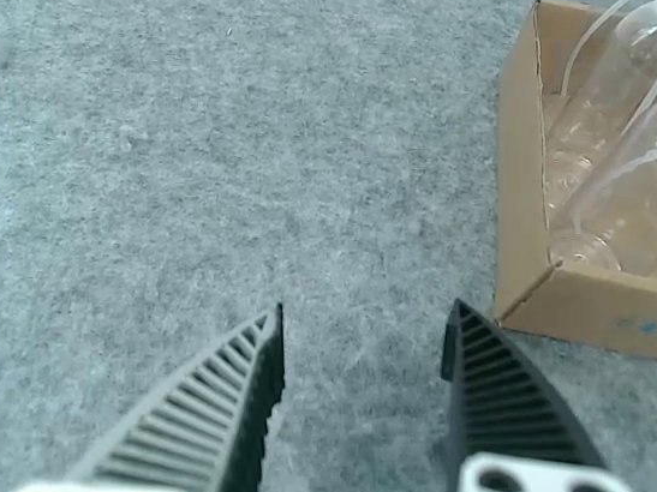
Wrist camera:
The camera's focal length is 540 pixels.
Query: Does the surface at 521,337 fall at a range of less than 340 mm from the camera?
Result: yes
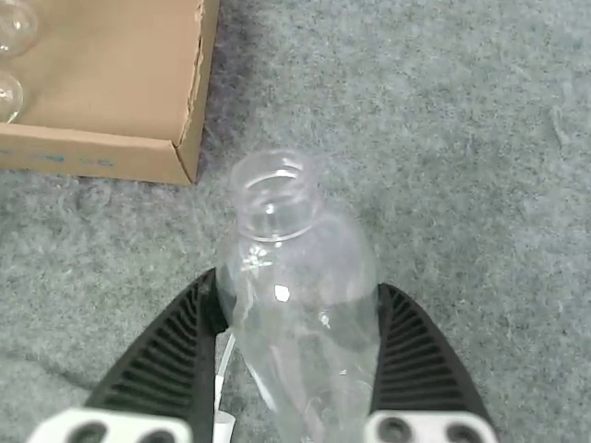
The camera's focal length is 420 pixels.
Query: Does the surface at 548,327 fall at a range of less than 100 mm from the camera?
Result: no
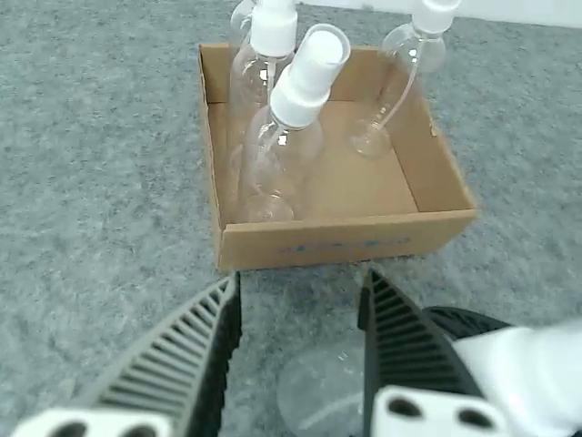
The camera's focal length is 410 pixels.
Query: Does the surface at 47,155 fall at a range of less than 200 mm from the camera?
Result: no
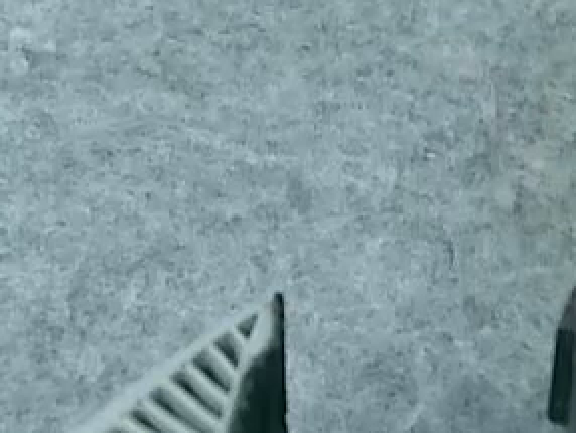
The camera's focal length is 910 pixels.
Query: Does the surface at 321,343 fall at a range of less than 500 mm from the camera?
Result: yes
